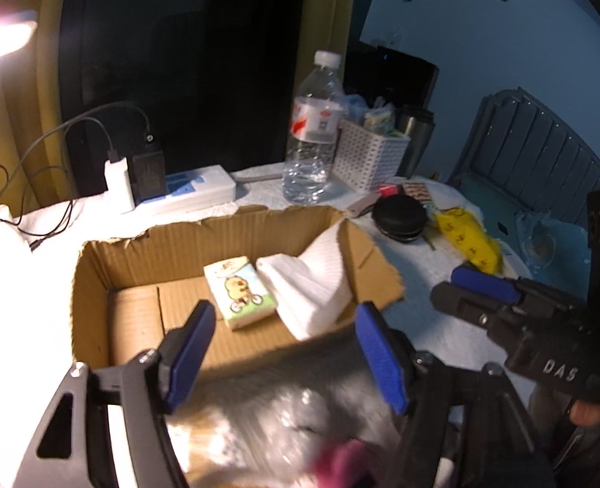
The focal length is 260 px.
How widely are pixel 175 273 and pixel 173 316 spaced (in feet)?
0.149

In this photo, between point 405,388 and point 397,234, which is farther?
point 397,234

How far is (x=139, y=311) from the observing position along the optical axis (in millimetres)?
202

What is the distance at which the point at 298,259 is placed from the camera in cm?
27.4

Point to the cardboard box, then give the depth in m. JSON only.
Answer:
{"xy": [135, 242], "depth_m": 0.195}

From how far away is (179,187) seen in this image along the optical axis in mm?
321

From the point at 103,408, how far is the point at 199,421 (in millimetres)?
102

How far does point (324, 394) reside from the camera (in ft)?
0.636

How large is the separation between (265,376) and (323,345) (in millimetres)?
57

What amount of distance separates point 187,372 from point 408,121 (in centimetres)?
53.4

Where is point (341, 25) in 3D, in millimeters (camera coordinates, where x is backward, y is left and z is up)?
(-695, -171, 804)

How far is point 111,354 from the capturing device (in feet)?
0.537

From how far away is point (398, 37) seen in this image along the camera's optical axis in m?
1.368

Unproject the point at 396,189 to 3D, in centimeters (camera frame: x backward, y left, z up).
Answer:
(-41.9, -16.7, 9.3)

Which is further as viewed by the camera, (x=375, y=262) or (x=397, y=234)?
(x=397, y=234)

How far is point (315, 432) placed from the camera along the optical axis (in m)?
0.140

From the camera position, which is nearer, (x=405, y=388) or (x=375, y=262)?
(x=405, y=388)

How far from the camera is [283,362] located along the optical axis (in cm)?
20.8
